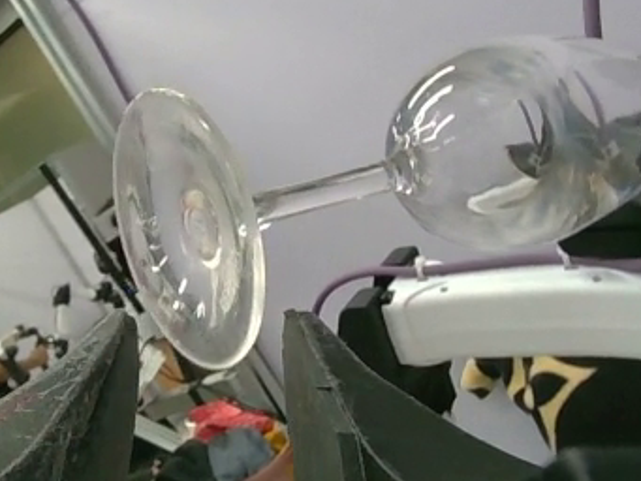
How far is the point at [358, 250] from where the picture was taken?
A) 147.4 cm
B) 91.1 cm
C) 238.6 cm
B) 91.1 cm
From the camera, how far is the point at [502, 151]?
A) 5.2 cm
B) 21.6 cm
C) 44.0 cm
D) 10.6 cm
B) 21.6 cm
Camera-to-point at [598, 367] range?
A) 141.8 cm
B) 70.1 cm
B) 70.1 cm
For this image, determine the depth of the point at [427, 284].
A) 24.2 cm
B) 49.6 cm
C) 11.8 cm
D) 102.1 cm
B) 49.6 cm
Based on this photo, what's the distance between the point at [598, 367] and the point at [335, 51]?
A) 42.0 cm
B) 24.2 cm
A) 42.0 cm
